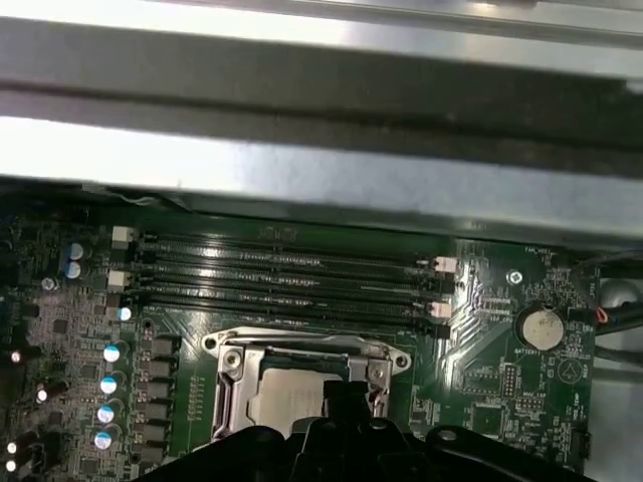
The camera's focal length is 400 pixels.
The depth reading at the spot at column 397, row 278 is 194 mm.
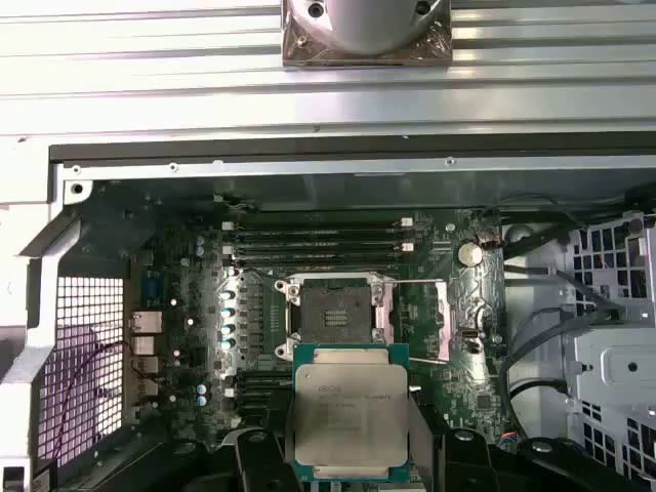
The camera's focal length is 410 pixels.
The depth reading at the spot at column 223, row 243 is 333 mm.
